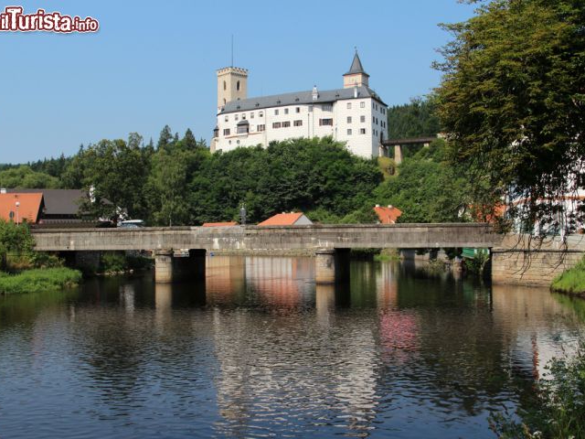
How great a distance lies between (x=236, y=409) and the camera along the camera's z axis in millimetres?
21089

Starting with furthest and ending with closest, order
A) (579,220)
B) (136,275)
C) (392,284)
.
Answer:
(136,275) → (392,284) → (579,220)

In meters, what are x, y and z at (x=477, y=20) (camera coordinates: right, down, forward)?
(6.57, -7.05, 23.39)

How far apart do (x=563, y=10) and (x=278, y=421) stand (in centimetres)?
1516

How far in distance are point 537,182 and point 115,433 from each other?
601 inches

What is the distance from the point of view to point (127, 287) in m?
59.2

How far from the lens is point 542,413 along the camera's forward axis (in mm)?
16298

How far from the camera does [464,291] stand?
52507 millimetres

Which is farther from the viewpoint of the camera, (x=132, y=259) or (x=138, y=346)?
(x=132, y=259)

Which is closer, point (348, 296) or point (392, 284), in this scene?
point (348, 296)

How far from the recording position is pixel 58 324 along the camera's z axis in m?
37.2

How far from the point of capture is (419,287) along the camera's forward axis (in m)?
56.5

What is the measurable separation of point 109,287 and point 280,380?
124 feet

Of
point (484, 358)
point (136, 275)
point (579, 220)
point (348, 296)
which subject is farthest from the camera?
point (136, 275)

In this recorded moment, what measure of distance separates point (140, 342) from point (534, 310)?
2342 centimetres

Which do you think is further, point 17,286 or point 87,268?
point 87,268

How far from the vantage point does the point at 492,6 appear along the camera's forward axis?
2352 centimetres

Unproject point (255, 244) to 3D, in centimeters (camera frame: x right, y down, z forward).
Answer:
(-335, 227, 5955)

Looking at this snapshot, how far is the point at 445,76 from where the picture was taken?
25.0 m

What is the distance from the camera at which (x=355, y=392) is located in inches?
898

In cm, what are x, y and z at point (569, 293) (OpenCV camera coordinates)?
(1989, 528, 4731)

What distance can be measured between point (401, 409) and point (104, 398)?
33.0 ft

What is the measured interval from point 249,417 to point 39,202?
214 ft
